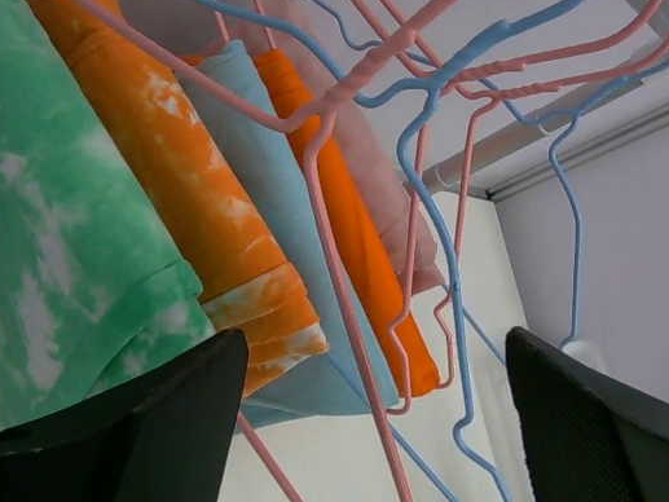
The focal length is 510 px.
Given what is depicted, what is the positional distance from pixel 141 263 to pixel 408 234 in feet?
0.711

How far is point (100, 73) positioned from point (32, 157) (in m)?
0.071

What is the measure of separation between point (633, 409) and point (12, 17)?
27.5 centimetres

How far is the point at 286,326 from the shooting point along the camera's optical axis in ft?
0.902

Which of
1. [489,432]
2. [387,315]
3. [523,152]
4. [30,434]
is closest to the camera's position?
[30,434]

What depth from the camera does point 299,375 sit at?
1.142ft

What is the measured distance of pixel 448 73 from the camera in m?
0.169

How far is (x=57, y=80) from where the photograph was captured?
23.1 cm

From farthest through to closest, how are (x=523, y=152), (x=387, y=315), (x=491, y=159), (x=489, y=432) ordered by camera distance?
(x=523, y=152), (x=489, y=432), (x=491, y=159), (x=387, y=315)

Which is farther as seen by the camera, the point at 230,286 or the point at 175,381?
the point at 230,286

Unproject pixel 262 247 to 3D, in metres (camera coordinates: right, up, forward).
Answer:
(-0.038, 0.001, 0.274)

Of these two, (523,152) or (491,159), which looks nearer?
(491,159)

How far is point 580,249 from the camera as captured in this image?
37.43 inches

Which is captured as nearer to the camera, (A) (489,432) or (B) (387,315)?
(B) (387,315)

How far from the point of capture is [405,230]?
0.387 m

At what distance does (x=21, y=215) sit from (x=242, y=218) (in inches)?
3.89

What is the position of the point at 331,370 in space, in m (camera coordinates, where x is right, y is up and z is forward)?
(-0.001, -0.080, 0.335)

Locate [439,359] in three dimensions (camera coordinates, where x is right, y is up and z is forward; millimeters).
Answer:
(163, -168, 771)

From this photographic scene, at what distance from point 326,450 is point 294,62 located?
425 mm

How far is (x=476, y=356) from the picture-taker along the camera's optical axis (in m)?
0.840

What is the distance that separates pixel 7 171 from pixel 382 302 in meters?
0.238

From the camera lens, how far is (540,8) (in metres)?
0.533

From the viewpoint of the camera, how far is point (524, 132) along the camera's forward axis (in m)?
0.386
